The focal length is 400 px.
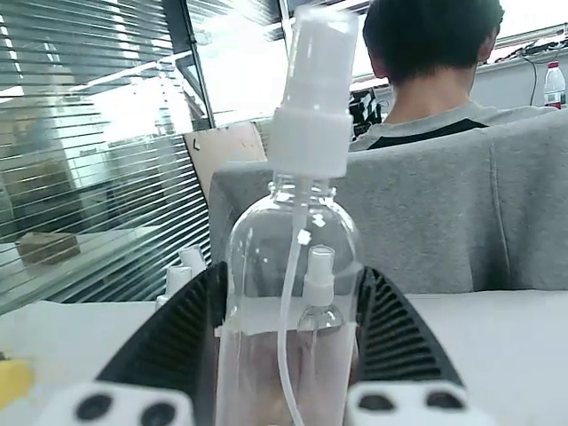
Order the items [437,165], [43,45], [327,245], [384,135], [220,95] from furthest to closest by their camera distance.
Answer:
[220,95] > [43,45] > [384,135] > [437,165] > [327,245]

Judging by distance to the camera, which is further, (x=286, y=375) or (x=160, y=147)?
(x=160, y=147)

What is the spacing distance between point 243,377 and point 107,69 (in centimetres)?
138.4

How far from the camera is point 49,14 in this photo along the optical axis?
1136 millimetres

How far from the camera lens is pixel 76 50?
1198 millimetres

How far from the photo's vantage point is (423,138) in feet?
1.73

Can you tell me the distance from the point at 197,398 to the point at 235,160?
4.230 feet

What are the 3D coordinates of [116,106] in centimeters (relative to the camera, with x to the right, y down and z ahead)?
(-56.1, -34.0, 128.3)

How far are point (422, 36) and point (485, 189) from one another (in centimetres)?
25.2

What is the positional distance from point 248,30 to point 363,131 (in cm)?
108.1

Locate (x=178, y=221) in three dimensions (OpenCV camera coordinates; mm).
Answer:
(-401, 28, 1413)

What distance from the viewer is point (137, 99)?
53.39 inches

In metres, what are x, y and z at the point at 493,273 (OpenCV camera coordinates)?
(0.221, 0.067, 0.443)

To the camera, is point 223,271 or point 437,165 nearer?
point 223,271

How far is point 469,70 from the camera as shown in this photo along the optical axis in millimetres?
561

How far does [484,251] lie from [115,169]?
1115mm

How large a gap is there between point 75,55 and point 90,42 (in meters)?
0.08

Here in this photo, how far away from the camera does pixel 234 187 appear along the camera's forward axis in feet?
1.86

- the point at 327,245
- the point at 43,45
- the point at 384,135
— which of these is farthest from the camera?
the point at 43,45

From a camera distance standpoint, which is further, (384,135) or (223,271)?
(384,135)

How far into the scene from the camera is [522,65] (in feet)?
6.12

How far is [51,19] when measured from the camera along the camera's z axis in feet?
3.75

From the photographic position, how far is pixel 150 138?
1.37 metres
